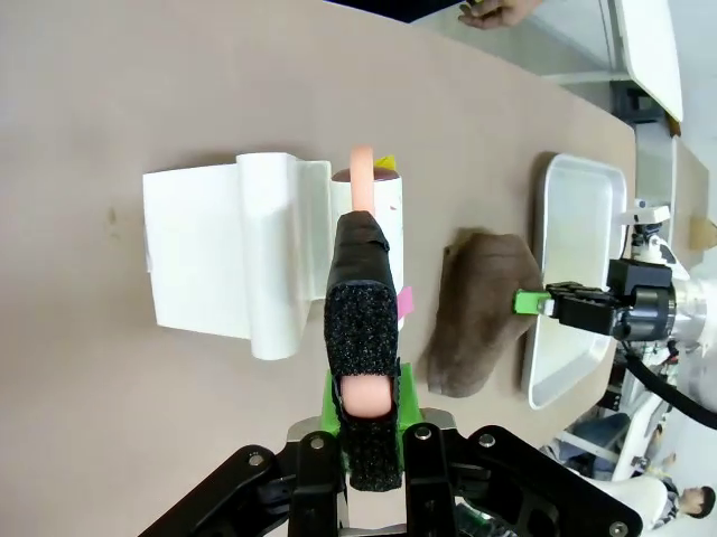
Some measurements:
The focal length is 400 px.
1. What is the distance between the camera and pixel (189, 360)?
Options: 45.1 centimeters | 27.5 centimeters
27.5 centimeters
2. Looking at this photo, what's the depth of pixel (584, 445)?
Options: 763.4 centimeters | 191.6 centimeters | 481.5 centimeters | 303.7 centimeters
191.6 centimeters
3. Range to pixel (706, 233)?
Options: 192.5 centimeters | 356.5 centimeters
192.5 centimeters
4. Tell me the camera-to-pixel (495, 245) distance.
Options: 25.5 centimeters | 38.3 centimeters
38.3 centimeters
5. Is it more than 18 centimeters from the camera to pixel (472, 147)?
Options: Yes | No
Yes
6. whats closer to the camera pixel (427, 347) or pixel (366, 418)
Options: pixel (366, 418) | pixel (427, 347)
pixel (366, 418)
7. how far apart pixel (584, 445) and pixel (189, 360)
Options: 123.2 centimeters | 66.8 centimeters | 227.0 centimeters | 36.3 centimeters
227.0 centimeters
